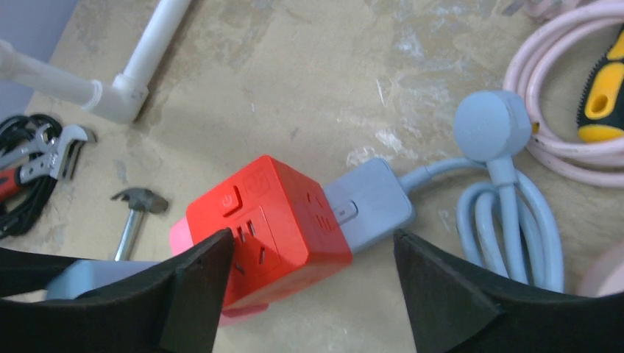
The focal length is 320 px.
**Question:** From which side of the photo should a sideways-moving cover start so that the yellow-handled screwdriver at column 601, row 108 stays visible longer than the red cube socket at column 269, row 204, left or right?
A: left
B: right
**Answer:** A: left

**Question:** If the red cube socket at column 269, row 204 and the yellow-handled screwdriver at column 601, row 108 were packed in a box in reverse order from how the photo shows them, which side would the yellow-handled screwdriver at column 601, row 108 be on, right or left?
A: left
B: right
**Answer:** A: left

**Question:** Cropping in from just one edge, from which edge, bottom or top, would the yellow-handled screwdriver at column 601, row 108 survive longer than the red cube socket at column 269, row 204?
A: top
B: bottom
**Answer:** B: bottom

